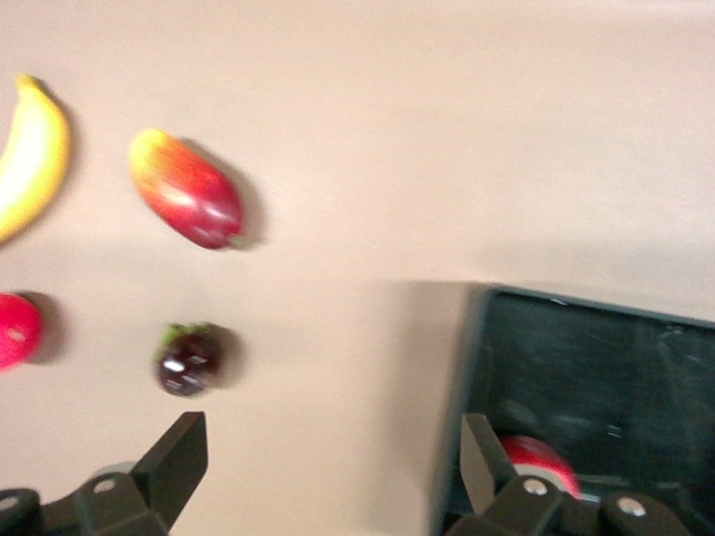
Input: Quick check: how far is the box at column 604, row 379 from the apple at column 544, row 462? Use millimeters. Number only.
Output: 100
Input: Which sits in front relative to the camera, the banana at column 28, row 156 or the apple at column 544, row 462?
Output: apple
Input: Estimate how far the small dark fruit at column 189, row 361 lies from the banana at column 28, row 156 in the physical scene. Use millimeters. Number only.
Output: 245
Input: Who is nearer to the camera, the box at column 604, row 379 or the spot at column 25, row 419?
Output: box at column 604, row 379
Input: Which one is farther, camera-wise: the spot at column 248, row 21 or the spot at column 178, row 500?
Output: spot at column 248, row 21
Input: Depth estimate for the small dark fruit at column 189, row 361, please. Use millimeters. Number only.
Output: 373
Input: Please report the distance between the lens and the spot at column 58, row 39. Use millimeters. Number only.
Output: 408
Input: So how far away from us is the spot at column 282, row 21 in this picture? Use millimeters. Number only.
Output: 383
